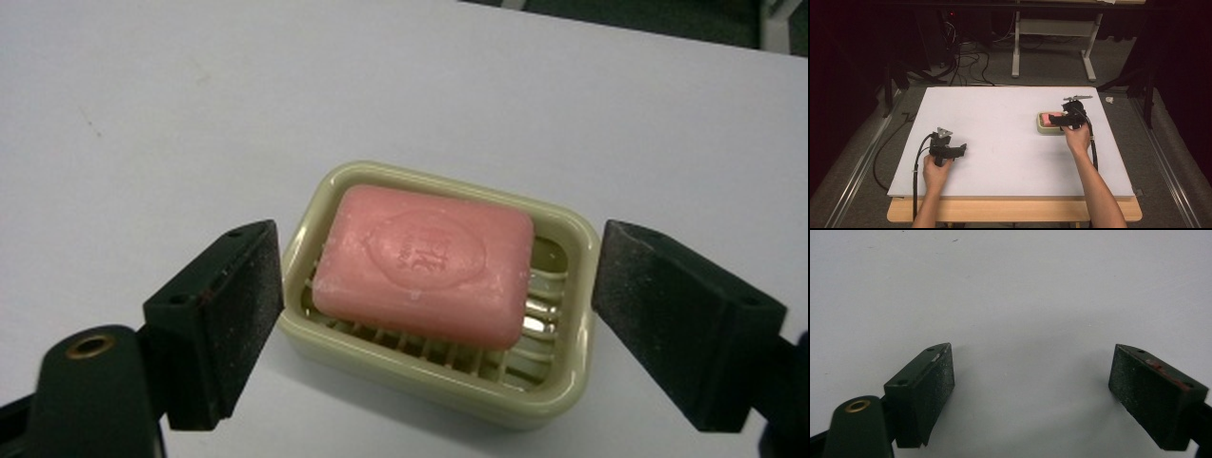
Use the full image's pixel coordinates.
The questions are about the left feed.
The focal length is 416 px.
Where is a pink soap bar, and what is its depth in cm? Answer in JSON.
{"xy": [423, 261], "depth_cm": 15.0}
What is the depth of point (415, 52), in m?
0.27
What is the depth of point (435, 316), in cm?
14.4
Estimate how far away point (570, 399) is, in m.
0.14
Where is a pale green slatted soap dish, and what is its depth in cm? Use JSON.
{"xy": [563, 372], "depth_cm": 14.4}
